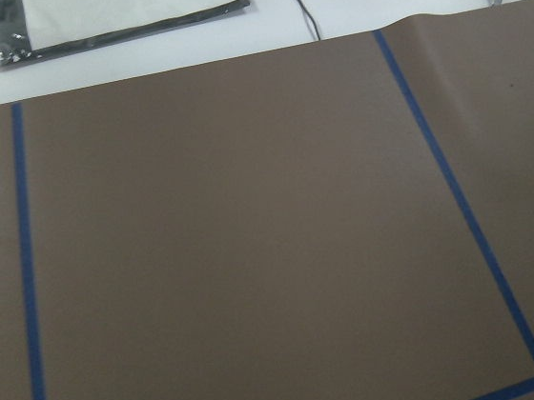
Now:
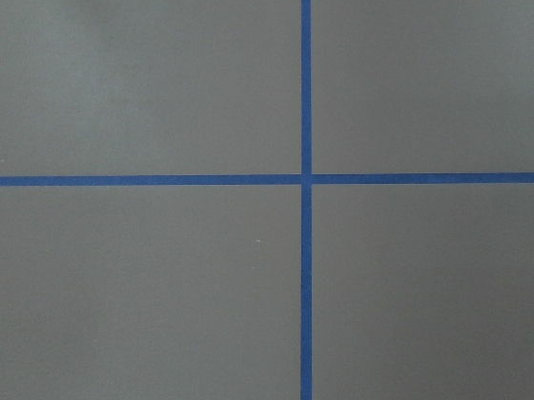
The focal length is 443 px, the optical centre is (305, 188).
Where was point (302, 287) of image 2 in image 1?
out of view
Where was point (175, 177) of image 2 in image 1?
out of view
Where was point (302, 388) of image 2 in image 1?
out of view
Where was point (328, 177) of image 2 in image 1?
out of view
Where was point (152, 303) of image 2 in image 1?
out of view
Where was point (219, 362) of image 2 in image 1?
out of view
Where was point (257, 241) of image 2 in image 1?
out of view
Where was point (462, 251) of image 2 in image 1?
out of view
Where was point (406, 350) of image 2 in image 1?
out of view
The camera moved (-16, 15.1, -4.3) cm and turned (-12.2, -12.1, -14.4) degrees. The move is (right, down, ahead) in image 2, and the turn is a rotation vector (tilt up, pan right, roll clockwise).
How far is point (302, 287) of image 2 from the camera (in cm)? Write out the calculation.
Same point in image 1: out of view, so can't triangulate
Depth: about 40.3 cm
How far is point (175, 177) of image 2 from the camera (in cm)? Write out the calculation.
Same point in image 1: out of view, so can't triangulate
Depth: about 43.3 cm
